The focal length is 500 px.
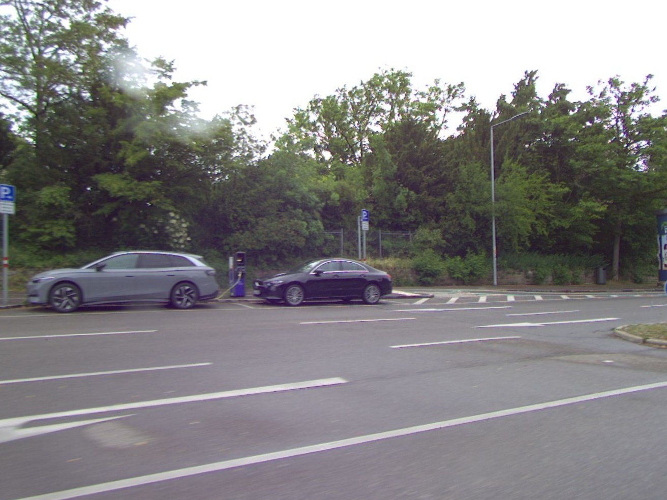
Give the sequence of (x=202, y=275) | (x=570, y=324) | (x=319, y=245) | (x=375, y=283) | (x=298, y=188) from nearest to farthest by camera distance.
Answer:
(x=570, y=324), (x=202, y=275), (x=375, y=283), (x=298, y=188), (x=319, y=245)

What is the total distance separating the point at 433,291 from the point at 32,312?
14.5 metres

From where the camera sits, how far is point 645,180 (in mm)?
29053

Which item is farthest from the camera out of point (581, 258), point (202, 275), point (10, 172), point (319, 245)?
point (581, 258)

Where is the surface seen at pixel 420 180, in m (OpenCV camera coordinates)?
(4.72, -3.65, 28.03)

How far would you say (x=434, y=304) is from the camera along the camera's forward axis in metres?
15.0

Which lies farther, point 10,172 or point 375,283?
point 10,172

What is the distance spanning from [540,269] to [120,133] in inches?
894

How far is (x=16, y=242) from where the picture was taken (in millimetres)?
18097

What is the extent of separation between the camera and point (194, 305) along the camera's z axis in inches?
518

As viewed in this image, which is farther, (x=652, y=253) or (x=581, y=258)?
(x=652, y=253)

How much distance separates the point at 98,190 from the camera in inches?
778

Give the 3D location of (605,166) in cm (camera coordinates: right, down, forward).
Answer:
(1606, -475, 3141)

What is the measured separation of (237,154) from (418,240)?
10320mm

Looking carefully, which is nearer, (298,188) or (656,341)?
(656,341)

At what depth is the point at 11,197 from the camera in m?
13.0

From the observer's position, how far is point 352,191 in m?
26.7

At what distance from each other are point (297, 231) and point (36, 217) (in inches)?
417

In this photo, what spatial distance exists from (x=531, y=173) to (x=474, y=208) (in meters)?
6.04

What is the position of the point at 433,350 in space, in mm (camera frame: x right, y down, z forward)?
(1517, 1479, 7855)

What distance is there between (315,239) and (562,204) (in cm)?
1526

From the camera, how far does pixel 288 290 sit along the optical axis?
48.7ft

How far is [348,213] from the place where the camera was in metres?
27.0
